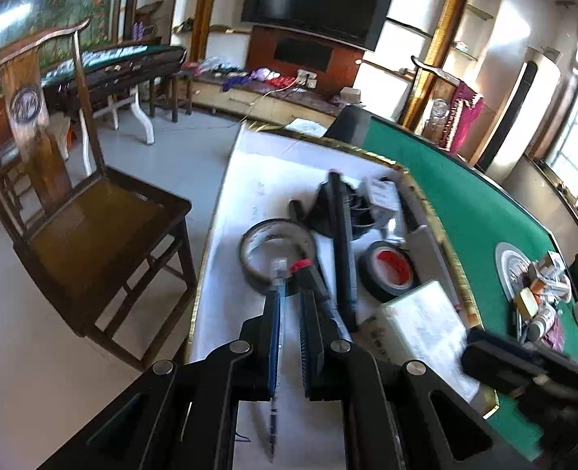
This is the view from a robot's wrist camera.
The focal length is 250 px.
**Question:** In this picture, how far from the camera is the long black bar located at (344, 245)? Roughly is fine.
**Answer:** 0.19 m

**Question:** Quick check: how far is the red-cored tape roll located at (388, 270) from the black tape roll located at (273, 254)? Roughly is fine.
**Answer:** 0.11 m

**Question:** If I'm looking through this camera, how far away is the red-cored tape roll located at (388, 270)? Roughly is fine.
**Answer:** 0.22 m

